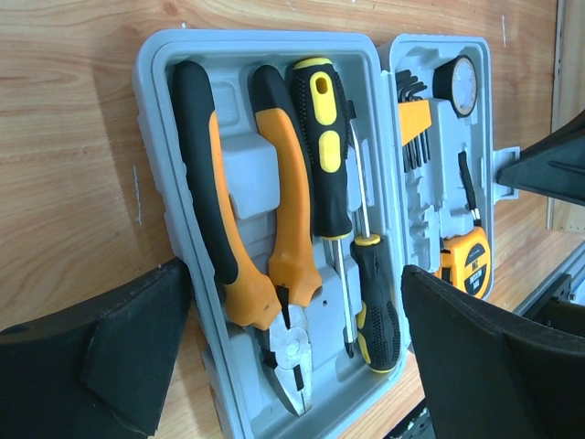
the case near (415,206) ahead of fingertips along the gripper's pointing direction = 81 mm
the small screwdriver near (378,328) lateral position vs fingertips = right 46 mm
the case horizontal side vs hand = right
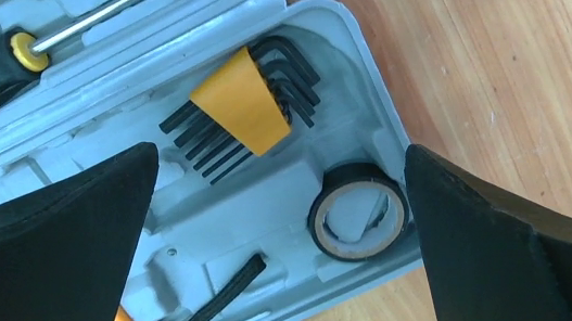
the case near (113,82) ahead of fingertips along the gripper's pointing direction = 15 mm
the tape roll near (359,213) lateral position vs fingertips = right 32 mm
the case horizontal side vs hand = left
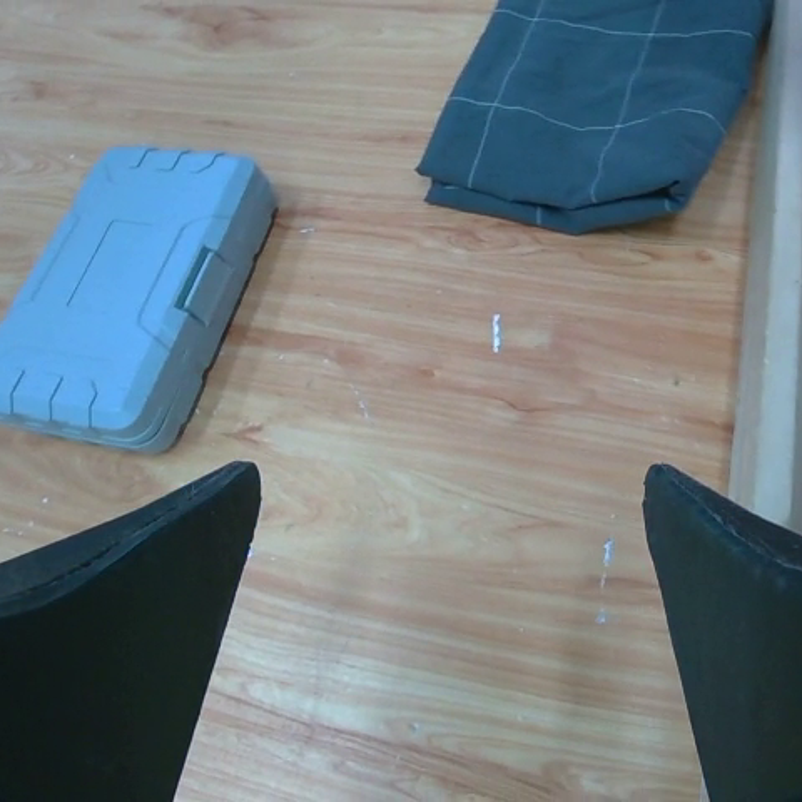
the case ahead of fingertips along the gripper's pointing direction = 170 mm
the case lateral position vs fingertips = left 203 mm
